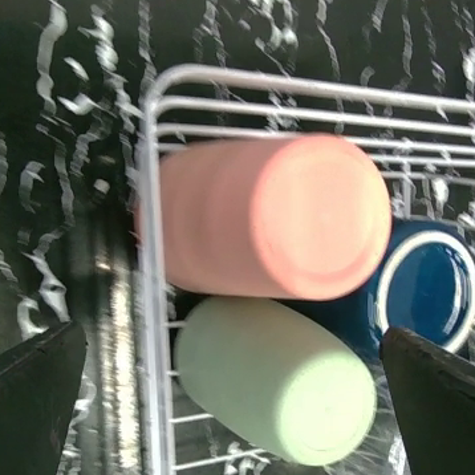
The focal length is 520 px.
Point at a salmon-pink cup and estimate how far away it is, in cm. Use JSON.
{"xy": [283, 218], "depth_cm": 18.1}
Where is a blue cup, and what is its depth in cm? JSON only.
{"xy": [421, 289], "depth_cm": 27.1}
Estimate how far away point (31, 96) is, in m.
0.287
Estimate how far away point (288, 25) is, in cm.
35.3
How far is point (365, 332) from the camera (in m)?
0.262
